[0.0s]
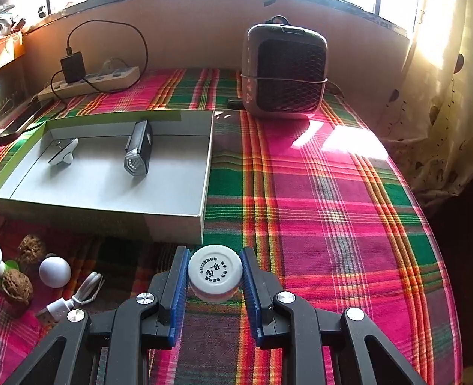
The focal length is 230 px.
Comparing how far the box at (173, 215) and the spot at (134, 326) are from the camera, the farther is the box at (173, 215).
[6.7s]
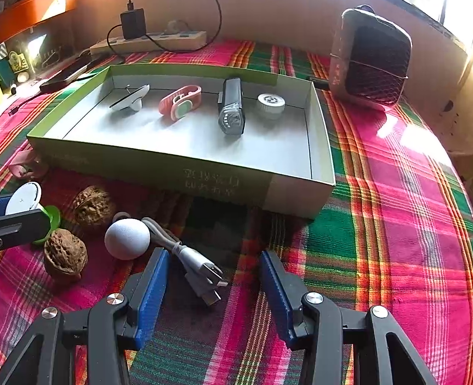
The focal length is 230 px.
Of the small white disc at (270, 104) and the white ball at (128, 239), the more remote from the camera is the small white disc.
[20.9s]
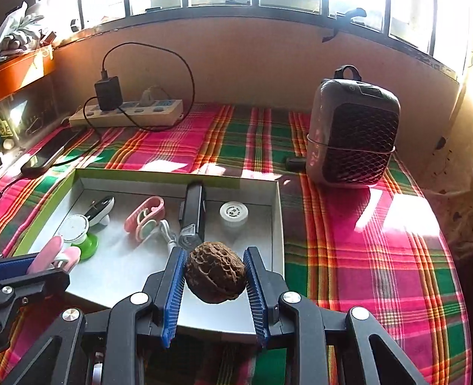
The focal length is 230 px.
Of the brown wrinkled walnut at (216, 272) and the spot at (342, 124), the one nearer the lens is the brown wrinkled walnut at (216, 272).
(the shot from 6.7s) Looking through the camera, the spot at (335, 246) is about 137 millimeters away.
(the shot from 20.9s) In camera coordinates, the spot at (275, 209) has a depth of 222 millimeters.
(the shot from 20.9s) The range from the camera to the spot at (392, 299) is 166 millimeters.
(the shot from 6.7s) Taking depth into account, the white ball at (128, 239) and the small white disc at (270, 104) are 166 millimeters apart.
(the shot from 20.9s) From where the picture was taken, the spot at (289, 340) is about 66 millimeters away.
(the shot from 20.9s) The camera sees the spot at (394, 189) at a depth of 291 millimeters.
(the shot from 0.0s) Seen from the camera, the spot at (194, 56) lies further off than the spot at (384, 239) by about 276 millimeters.
